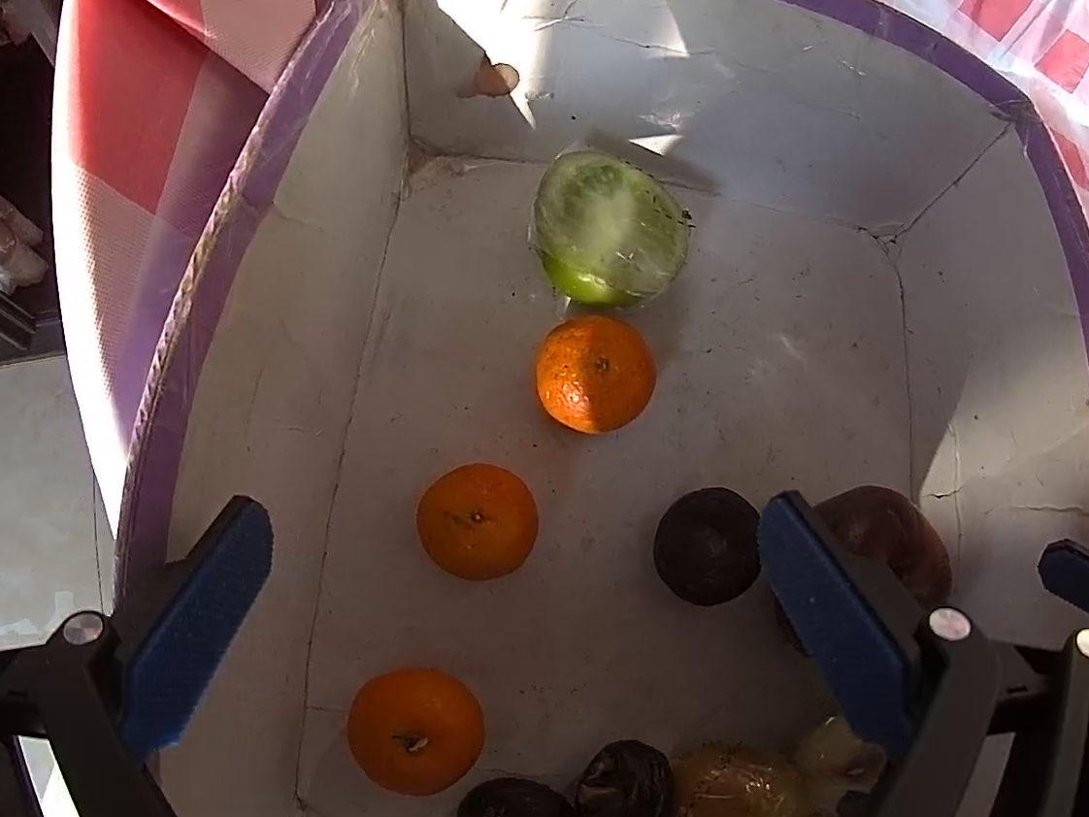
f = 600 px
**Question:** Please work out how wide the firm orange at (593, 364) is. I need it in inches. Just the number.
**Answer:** 1.6

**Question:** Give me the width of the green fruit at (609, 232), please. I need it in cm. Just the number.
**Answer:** 5.9

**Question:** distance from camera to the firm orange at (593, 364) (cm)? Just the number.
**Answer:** 19.4

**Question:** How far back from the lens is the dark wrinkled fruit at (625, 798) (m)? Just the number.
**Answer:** 0.149

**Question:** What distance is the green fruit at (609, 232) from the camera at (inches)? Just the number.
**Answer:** 8.3

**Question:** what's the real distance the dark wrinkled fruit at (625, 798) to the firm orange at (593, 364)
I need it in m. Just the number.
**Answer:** 0.147

